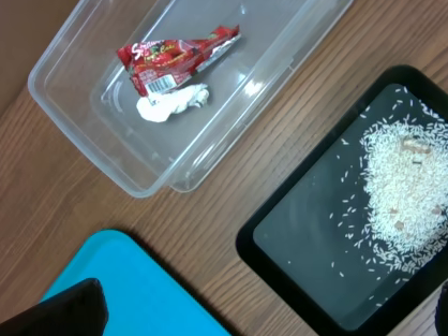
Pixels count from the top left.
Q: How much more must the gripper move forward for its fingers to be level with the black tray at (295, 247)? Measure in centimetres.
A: 27.0 centimetres.
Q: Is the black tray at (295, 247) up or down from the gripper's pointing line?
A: Down.
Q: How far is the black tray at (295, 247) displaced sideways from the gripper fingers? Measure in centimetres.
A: Right: 2.9 centimetres.
